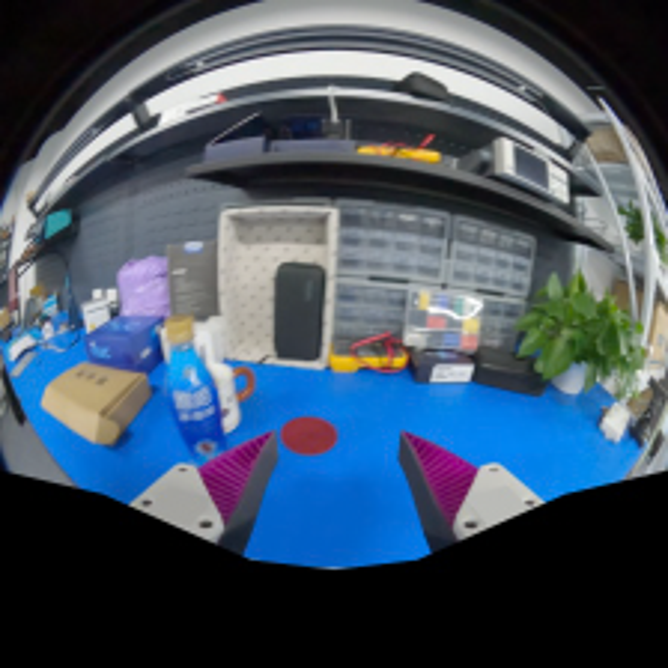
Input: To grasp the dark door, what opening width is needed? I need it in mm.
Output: 96 millimeters
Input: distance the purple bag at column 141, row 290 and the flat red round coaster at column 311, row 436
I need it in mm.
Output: 589 millimeters
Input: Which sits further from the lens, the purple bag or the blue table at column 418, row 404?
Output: the purple bag
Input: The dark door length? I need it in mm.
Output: 211 millimeters
